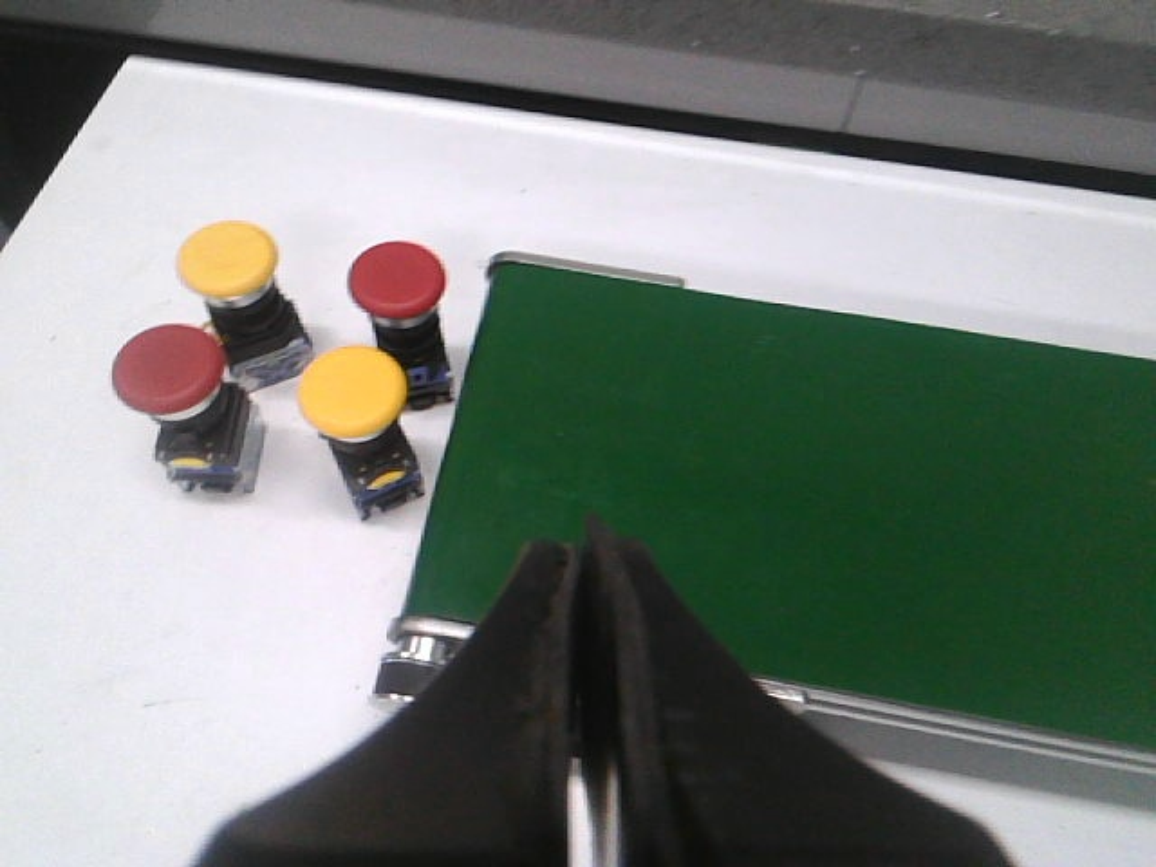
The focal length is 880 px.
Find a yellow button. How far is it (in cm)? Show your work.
Position in the image: (354, 389)
Edge pixels: (298, 393), (407, 393)
Span in pixels = 407 - 298 = 109 px
True span ≈ 3.7 cm
Depth = focal length × true span / span in pixels = 880 × 3.7 / 109 = 29.9 cm
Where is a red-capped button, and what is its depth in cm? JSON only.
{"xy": [167, 371], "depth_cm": 31.4}
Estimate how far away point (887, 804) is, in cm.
6.2
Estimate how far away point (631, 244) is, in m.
0.454
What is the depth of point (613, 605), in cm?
9.9
